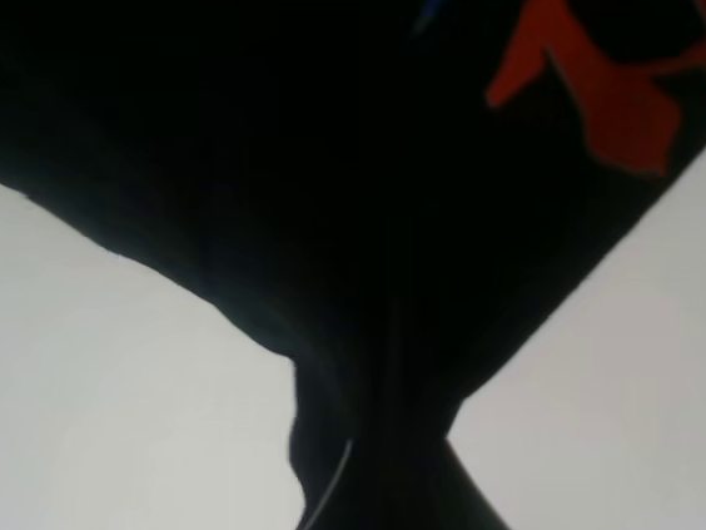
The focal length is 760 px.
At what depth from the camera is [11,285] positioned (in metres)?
0.286

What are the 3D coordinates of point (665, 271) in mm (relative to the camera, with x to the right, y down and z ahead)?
(108, 2, 263)

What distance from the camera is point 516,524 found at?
322 millimetres

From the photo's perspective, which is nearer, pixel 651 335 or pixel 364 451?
pixel 364 451

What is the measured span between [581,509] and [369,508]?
248mm

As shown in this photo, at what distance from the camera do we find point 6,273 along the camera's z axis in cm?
28.4

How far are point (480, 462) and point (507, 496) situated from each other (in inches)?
0.86

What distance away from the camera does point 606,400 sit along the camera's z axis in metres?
0.289

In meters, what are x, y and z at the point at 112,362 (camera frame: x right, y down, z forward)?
(-0.093, 0.038, 0.296)

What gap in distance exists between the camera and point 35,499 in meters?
0.331

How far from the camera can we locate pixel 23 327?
29.3 centimetres

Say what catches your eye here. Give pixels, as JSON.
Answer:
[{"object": "black cloth", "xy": [334, 227]}]

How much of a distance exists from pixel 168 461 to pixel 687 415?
0.681 feet

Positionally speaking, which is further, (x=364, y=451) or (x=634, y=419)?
(x=634, y=419)

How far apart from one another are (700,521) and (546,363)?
10.3 cm

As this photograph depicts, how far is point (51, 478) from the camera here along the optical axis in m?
0.324

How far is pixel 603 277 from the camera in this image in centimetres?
26.6

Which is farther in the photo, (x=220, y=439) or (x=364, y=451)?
(x=220, y=439)
